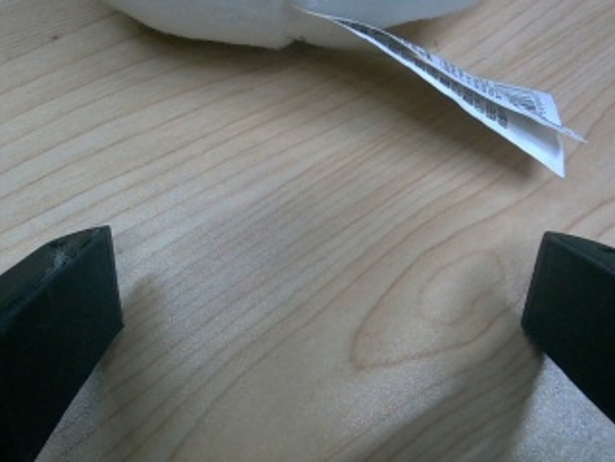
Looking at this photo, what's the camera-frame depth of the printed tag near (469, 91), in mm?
117
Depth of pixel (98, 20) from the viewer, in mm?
133
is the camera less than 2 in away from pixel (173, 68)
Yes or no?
No
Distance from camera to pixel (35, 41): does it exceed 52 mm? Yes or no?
Yes
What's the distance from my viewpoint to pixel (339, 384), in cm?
9.1
